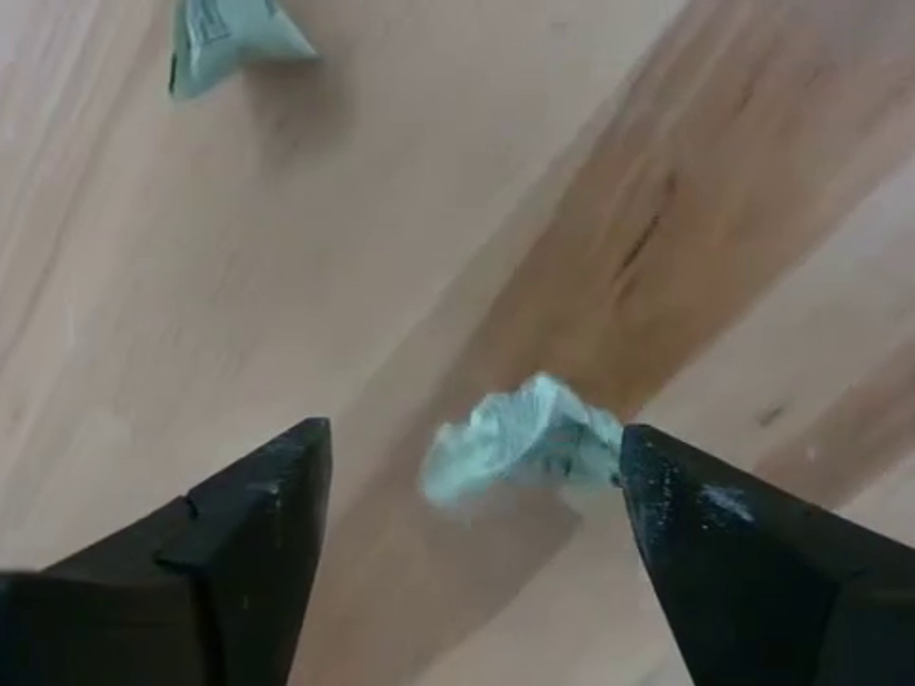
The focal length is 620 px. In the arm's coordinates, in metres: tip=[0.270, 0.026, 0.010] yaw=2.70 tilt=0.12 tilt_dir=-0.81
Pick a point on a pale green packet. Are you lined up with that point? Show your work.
Pale green packet: at (231, 31)
Going straight down, the gripper lands at: (488, 436)
Error right in the picture ~ -0.042 m
Error up in the picture ~ 0.071 m
Picture right, in the arm's axes = (cos(yaw), sin(yaw)) = (cos(2.70), sin(2.70)) = (-0.904, 0.427)
Picture up, in the arm's axes = (-sin(yaw), cos(yaw)) = (-0.427, -0.904)
Move = error right * picture right + error up * picture up = -0.042 * (-0.904, 0.427) + 0.071 * (-0.427, -0.904) = (0.008, -0.082) m
Goal = tip + move = (0.270, 0.026) + (0.008, -0.082) = (0.278, -0.056) m
Length of the move = sqrt(0.008**2 + (-0.082)**2) = 0.082 m
Lined up (within 0.02 m)? 0.082 >= 0.02, so no
